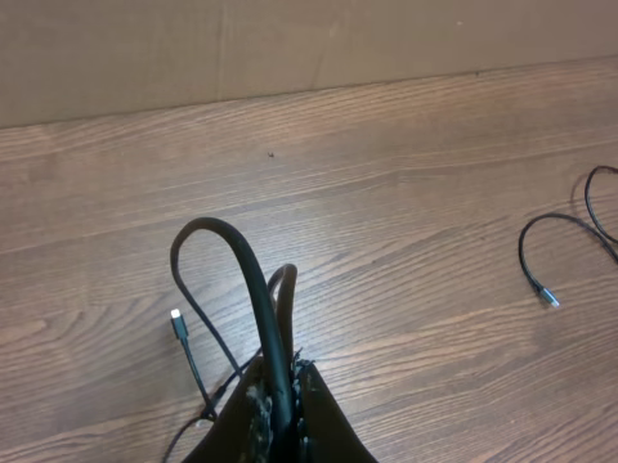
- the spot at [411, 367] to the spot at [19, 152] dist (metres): 0.565
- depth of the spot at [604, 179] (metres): 0.711
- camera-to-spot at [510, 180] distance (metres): 0.666
